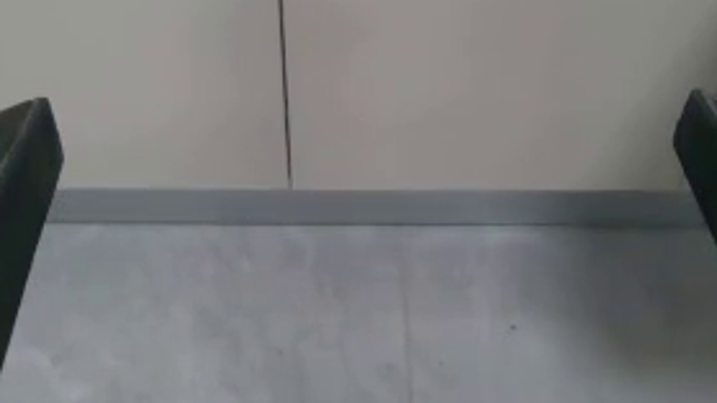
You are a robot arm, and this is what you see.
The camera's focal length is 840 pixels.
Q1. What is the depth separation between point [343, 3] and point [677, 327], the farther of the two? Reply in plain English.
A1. The front-to-back separation from point [343, 3] back to point [677, 327] is 0.192 meters.

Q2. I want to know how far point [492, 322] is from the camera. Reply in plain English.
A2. The distance between the camera and point [492, 322] comes out to 0.929 meters.

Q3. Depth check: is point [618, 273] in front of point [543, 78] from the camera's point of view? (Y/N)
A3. N

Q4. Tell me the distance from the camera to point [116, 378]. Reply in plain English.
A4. The distance from the camera to point [116, 378] is 0.861 meters.

